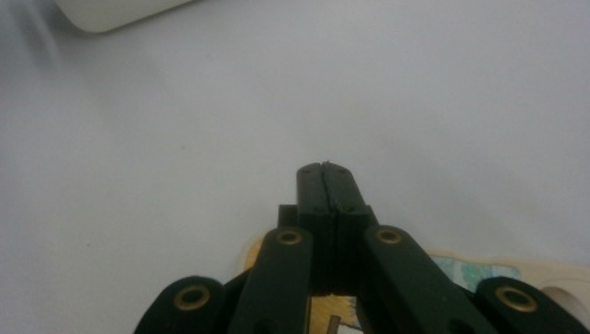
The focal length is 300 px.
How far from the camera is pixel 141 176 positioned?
6.54 inches

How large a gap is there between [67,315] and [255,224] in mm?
90

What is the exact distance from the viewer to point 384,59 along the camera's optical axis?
210mm

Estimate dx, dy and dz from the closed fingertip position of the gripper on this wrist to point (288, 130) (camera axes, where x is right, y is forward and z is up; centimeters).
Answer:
(-1.2, 6.8, 2.8)

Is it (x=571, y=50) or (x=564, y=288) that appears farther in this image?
(x=571, y=50)

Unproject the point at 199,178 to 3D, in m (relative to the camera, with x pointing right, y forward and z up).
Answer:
(-0.052, 0.164, -0.007)

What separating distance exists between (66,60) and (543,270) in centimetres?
31.3

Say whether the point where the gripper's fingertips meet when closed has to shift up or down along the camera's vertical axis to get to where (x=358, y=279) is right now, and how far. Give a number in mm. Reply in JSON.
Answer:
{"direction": "down", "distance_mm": 21}

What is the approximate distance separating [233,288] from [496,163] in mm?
165

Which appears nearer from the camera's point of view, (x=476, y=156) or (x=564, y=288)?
(x=564, y=288)

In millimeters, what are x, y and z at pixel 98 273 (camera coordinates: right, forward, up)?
(-92, 140, -50)

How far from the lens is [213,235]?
0.148m

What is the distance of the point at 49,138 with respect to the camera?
18.0 cm

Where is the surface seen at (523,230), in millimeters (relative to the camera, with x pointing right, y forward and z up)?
(112, 147, -31)

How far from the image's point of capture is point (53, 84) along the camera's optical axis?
20.3 cm

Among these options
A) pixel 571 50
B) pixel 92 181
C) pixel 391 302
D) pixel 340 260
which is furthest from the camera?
pixel 571 50

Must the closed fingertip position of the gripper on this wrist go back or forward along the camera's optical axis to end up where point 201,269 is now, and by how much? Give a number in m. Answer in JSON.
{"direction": "forward", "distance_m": 0.028}

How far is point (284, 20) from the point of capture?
0.233 m

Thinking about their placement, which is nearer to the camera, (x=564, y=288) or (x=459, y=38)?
(x=564, y=288)

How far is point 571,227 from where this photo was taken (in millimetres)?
147

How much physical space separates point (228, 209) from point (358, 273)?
0.096 metres

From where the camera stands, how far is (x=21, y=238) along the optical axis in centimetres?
14.9

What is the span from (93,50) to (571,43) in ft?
1.128

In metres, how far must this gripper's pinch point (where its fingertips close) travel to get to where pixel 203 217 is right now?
0.071

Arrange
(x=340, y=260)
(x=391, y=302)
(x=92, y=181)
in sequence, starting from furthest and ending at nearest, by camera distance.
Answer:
(x=92, y=181)
(x=340, y=260)
(x=391, y=302)

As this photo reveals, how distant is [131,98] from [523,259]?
237 millimetres

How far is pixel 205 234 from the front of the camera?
0.149m
